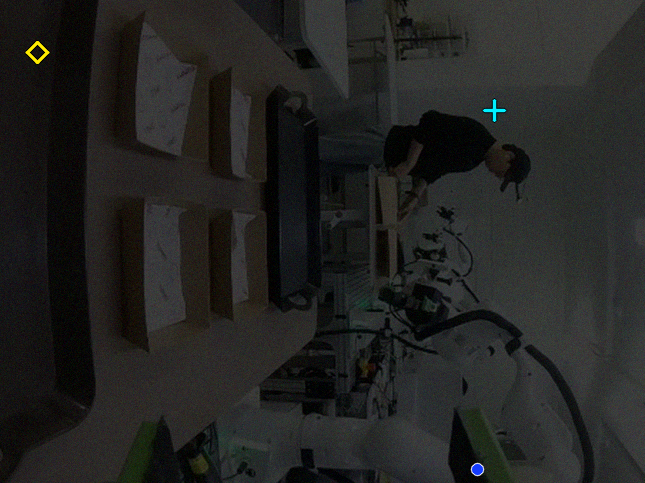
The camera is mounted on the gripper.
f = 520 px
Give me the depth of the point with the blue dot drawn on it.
Approximately 0.112m
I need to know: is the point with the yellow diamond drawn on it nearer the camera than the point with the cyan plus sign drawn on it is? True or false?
True
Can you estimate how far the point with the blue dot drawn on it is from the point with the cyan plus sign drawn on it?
Approximately 5.215m
